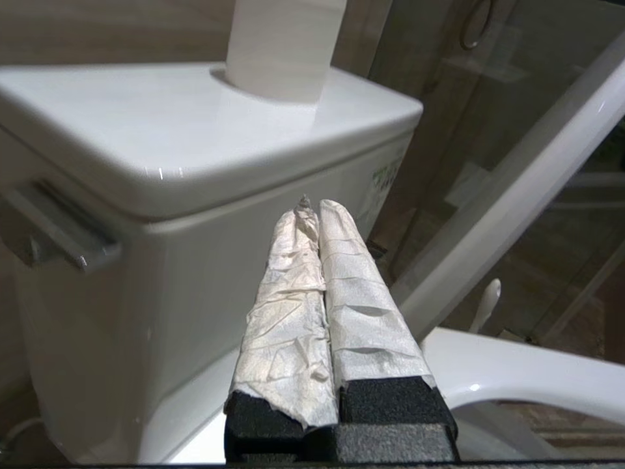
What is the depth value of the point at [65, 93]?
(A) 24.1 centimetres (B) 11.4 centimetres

A

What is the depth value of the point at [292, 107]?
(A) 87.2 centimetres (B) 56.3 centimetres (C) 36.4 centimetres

C

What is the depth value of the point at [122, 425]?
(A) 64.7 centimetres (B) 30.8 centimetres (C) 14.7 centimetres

B

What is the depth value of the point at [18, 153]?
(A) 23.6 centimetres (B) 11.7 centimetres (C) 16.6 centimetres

A

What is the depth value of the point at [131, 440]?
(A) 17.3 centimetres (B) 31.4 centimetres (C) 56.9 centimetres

B

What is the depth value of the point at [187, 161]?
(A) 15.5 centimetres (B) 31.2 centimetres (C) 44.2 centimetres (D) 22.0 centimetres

D

